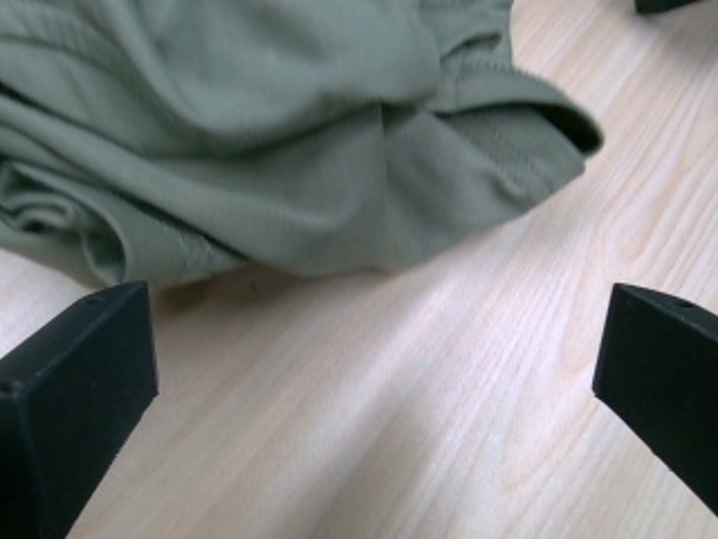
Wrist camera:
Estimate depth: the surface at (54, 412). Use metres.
0.060 metres

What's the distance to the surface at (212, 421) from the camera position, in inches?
5.4 inches

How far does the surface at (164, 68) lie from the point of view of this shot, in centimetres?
10.2 centimetres

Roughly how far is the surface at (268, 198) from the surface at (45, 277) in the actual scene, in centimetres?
8.0 centimetres

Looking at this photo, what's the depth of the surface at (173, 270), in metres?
0.107 metres

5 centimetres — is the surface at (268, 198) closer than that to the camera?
no

